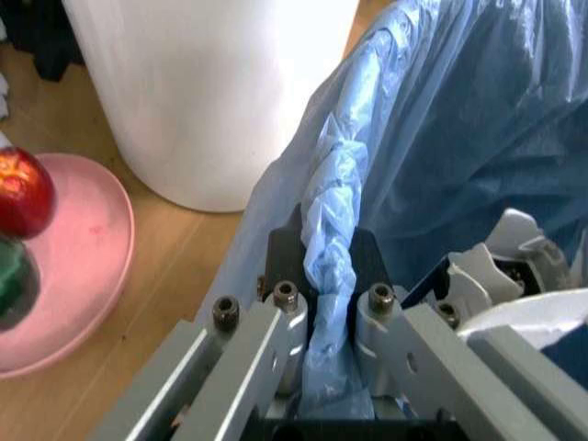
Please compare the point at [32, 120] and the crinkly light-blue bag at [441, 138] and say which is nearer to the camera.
the crinkly light-blue bag at [441, 138]

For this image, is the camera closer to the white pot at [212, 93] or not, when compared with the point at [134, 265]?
yep

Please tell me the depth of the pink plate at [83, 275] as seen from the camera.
I'd estimate 36.4 centimetres.

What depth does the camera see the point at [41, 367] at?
Around 32.6 centimetres.

